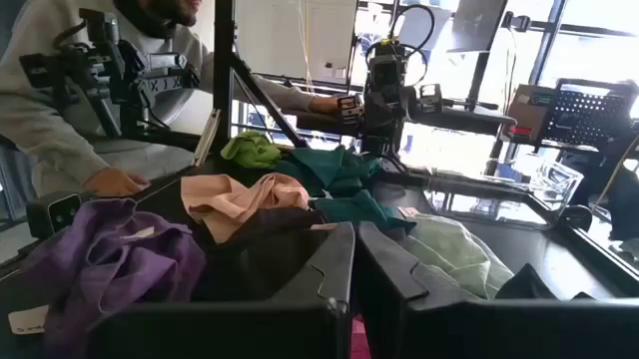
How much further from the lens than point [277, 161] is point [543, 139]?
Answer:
Just about 1477 mm.
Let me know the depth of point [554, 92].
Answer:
Close to 2079 mm.
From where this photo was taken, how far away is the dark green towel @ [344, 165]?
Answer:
657 mm, roughly.
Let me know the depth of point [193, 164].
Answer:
I'd say 677 mm.
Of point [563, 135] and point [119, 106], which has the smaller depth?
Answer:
That would be point [119, 106].
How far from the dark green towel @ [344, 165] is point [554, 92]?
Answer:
About 2094 mm.
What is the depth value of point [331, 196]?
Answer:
Point [331, 196] sits about 616 mm away.
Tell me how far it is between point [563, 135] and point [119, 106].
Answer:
Best guess: 2490 mm.
